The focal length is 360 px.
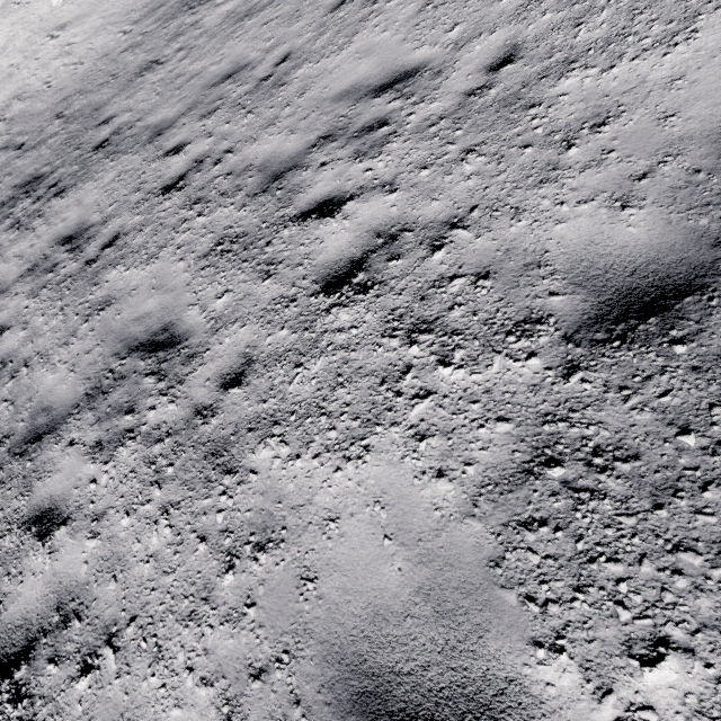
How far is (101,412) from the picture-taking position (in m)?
3.84

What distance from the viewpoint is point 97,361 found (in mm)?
4312

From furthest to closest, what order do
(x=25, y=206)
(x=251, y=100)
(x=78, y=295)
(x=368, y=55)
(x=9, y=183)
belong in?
(x=9, y=183)
(x=25, y=206)
(x=251, y=100)
(x=78, y=295)
(x=368, y=55)

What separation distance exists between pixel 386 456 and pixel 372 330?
1018mm

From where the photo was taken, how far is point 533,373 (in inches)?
89.7

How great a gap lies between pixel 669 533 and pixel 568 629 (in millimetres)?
647

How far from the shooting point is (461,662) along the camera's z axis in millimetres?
1798

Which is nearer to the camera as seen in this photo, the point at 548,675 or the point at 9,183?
the point at 548,675

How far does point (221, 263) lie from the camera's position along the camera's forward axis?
4.18 metres

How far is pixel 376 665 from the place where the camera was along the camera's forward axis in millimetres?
1956

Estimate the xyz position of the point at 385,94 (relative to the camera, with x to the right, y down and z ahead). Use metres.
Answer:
(0.30, -3.19, 4.32)

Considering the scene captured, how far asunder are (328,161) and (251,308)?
2012 mm

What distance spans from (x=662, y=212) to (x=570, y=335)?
1061 mm

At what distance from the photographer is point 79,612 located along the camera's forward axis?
9.29 feet

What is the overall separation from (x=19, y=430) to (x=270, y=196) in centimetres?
409

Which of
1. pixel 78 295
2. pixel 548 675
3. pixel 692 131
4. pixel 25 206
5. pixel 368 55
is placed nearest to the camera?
pixel 548 675

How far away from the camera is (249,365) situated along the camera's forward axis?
3297 millimetres

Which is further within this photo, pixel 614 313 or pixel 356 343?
pixel 356 343

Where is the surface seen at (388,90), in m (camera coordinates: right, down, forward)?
(0.33, -3.24, 4.32)

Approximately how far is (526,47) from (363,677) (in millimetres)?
5355

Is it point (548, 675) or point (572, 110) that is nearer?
point (548, 675)

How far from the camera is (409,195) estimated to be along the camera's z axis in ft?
11.2

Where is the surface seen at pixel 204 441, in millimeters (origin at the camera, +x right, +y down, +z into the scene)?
(-1353, 699, 3127)
